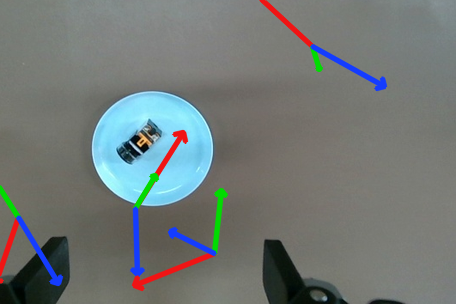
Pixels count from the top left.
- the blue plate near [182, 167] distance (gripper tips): 374 mm.
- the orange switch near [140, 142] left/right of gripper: Left.
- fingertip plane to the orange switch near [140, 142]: 326 mm.
